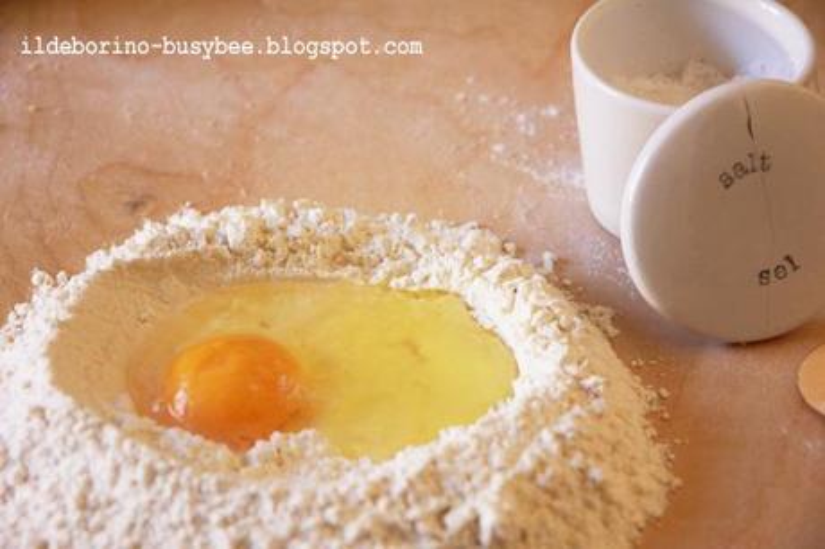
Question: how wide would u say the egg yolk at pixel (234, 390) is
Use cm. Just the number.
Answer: 3.6

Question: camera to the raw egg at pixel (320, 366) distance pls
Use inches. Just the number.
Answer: 18.9

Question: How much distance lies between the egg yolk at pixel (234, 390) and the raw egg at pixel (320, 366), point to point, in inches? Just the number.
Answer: 1.1

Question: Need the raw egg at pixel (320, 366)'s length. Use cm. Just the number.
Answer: 10.0

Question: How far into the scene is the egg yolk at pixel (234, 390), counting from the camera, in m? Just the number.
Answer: 0.463

